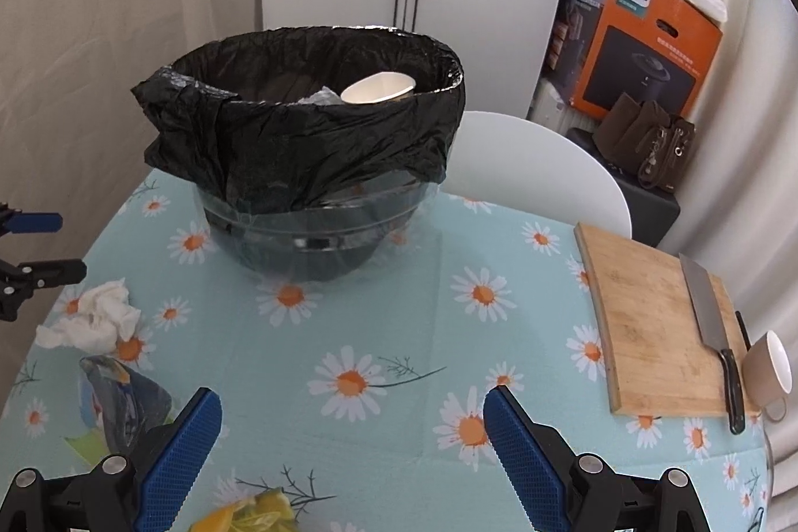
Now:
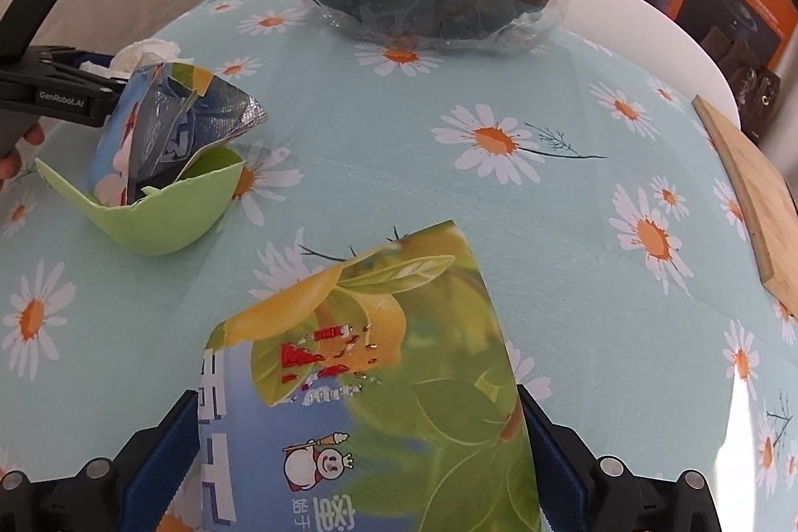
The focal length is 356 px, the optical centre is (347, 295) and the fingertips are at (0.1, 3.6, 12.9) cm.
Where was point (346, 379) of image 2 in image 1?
out of view
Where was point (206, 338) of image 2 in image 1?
out of view
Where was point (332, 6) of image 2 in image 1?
[234, 258]
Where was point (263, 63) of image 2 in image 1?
[191, 308]
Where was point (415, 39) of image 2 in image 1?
[297, 284]
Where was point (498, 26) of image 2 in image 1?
[363, 259]
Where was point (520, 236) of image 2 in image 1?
[359, 460]
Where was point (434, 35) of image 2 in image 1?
[311, 279]
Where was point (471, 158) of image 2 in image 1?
[332, 404]
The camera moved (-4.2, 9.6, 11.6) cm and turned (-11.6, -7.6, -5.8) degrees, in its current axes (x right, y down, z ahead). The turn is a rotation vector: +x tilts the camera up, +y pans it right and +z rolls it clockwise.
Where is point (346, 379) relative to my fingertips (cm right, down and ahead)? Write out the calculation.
Same point in image 1: out of view, so can't triangulate
Depth ≈ 8.6 cm
Right of the camera = (x - centre x) × depth / focal length = (346 - 347) × 8.6 / 356 = 0.0 cm
Down from the camera = (y - centre y) × depth / focal length = (379 - 295) × 8.6 / 356 = 2.0 cm
From the fingertips = (right, down, depth) - fingertips = (0.0, 2.0, 8.6) - (0.1, 3.6, 12.9) = (-0.1, -1.6, -4.3) cm
Between the fingers? no
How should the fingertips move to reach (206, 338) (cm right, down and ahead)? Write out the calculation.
Same point in image 1: out of view, so can't triangulate
Depth ≈ 12.4 cm
Right of the camera ≈ -5.2 cm
Down from the camera ≈ 1.6 cm
From the fingertips = (right, down, depth) - fingertips = (-5.2, 1.6, 12.4) - (0.1, 3.6, 12.9) = (-5.3, -2.0, -0.5) cm
Between the fingers? no
